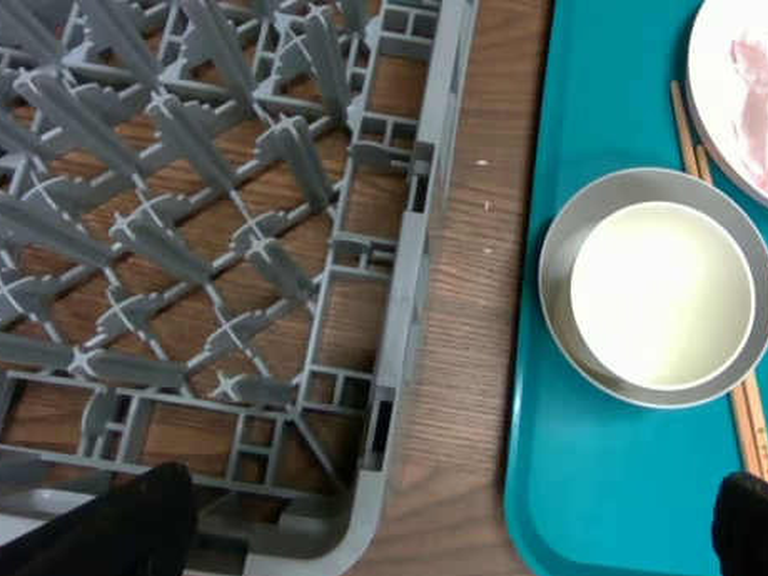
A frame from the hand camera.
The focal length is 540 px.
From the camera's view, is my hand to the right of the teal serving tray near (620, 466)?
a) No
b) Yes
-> a
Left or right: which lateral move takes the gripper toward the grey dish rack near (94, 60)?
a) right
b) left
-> b
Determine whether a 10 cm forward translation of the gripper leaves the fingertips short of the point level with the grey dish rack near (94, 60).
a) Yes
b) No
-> a
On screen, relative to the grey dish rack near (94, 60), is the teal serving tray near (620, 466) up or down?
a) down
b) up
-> a
